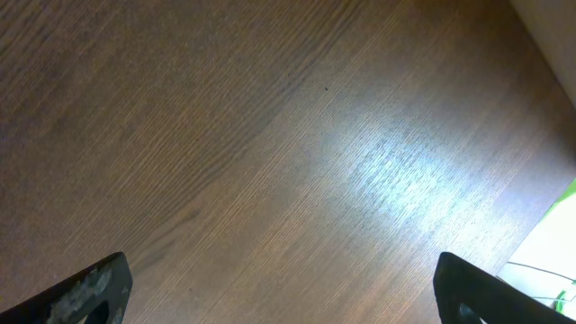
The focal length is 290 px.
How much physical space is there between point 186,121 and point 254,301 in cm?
19.8

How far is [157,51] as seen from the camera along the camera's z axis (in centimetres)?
23.5

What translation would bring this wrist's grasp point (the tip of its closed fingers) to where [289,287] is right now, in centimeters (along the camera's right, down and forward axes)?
(0.4, 10.1, 21.8)

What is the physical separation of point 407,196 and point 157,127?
0.269m

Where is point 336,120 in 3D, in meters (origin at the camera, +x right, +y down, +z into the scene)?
(0.050, -0.040, 0.287)

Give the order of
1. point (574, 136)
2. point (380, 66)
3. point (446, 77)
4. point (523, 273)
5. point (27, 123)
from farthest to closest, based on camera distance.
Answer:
point (523, 273), point (574, 136), point (446, 77), point (380, 66), point (27, 123)

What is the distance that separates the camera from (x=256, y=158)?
0.900 ft

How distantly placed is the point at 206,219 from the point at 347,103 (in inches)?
6.92

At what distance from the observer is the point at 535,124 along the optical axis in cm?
35.8

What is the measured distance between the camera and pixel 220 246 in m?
0.283

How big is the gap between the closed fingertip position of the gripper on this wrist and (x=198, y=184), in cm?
18.8

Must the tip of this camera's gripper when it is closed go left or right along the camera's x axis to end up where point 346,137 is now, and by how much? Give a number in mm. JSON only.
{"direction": "right", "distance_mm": 62}

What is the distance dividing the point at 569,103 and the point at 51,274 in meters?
0.595

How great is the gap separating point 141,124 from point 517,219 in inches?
18.25

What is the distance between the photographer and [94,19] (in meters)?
0.219

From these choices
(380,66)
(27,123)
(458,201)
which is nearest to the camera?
(27,123)

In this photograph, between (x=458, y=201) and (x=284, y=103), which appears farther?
(x=458, y=201)

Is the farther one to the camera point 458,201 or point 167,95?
point 458,201

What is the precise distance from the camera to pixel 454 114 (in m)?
0.323

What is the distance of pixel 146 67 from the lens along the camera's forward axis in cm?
23.5

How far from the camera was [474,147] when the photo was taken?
1.115 ft

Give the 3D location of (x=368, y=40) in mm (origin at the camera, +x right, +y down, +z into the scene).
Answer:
(80, -116, 279)

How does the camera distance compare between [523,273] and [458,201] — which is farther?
[523,273]

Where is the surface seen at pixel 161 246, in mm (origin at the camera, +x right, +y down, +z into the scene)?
(-114, 78, 268)

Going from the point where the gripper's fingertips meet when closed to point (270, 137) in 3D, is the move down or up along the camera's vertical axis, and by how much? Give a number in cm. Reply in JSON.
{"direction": "up", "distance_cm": 5.7}

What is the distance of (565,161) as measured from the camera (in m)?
0.385

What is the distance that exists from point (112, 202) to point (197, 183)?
0.236 feet
